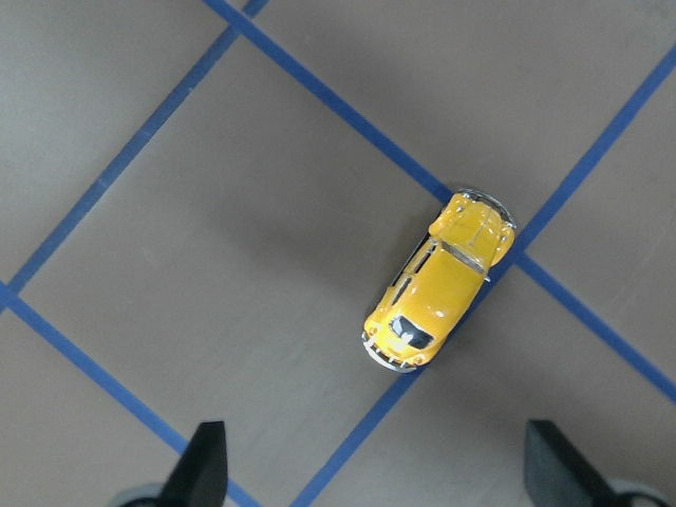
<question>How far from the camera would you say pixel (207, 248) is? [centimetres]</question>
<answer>Depth: 32.7 centimeters.</answer>
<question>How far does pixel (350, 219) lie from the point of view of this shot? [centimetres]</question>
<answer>It's roughly 32.8 centimeters from the lens.</answer>
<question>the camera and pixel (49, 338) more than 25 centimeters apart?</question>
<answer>Yes.</answer>
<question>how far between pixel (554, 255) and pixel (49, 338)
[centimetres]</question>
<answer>Straight line: 34.3 centimeters.</answer>
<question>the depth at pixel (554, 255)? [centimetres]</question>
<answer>Pixel (554, 255) sits about 32.9 centimeters away.</answer>
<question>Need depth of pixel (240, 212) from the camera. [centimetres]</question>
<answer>Estimated at 32.8 centimeters.</answer>
